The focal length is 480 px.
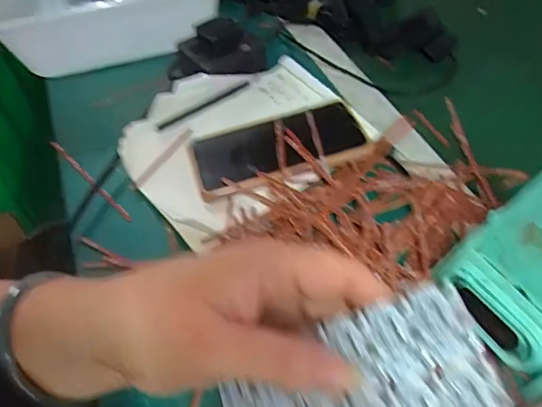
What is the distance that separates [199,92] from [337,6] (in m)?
0.223

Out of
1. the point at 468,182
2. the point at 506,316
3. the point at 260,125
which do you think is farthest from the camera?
the point at 260,125

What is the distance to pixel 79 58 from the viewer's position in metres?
0.547

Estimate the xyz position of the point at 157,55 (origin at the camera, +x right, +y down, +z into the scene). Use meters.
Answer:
(-0.139, -0.181, 0.578)

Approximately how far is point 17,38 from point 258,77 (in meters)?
0.262

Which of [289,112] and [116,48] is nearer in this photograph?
[289,112]

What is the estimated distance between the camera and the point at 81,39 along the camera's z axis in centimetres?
51.5

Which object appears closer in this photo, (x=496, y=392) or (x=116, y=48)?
(x=496, y=392)

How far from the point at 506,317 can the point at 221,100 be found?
1.110 ft

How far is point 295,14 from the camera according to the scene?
24.31 inches

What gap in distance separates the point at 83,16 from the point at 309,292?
1.385ft

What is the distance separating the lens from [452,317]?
177 mm

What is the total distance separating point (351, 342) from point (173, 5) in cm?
42.7

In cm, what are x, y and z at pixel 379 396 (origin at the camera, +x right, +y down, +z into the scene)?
(4.1, 7.3, 18.2)

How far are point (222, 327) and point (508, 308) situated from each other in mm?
208

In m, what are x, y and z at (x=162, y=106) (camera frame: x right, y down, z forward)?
(-0.109, -0.097, 0.477)

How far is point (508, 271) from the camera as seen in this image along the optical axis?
1.062ft

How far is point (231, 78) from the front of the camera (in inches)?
20.02

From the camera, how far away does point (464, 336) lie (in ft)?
0.573

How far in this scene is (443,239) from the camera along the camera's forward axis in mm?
377

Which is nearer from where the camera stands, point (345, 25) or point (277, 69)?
point (277, 69)

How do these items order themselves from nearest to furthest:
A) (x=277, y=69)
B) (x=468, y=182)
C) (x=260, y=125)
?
(x=468, y=182) < (x=260, y=125) < (x=277, y=69)

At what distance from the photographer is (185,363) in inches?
7.03
